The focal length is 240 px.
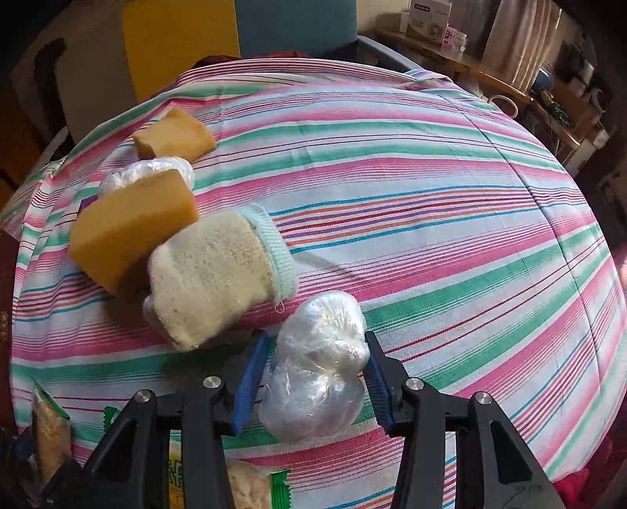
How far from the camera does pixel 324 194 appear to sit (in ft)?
0.532

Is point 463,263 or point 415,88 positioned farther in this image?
point 415,88

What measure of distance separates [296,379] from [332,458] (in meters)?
0.054

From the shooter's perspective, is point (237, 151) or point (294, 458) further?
point (237, 151)

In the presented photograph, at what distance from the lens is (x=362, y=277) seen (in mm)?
136

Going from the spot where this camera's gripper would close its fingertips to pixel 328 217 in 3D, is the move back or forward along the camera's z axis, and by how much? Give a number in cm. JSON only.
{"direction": "forward", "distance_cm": 2.5}

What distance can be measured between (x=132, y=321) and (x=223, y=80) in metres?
0.286

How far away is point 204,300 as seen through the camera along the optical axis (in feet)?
0.298

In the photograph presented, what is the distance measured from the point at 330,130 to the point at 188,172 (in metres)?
0.132

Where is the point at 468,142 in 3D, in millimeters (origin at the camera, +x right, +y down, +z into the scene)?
(183, -154, 207)

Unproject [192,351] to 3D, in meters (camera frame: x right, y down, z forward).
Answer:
(-0.065, 0.042, 0.115)

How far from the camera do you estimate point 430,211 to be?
6.24 inches

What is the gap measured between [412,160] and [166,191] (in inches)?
7.53

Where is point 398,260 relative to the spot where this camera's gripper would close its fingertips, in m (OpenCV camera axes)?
(0.052, -0.045, 0.012)

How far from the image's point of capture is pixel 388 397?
0.235 feet

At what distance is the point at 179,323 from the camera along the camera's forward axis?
0.283 ft

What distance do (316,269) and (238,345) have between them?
0.200 ft

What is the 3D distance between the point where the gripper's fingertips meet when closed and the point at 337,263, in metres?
0.046

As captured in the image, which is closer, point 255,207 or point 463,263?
point 255,207

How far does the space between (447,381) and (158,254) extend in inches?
6.40

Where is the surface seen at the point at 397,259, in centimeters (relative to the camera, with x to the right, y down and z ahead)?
(5.2, -0.9, 14.2)

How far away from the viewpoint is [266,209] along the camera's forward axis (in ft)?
0.511

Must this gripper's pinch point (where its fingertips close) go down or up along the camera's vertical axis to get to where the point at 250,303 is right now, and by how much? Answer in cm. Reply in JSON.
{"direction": "up", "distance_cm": 2.3}

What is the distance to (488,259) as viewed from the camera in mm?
143

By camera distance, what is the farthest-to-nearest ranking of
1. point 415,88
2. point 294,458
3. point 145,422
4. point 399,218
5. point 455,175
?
point 415,88 > point 455,175 > point 399,218 > point 294,458 > point 145,422

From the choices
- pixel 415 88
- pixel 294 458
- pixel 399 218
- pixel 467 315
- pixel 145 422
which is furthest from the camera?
pixel 415 88

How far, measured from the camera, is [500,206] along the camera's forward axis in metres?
0.167
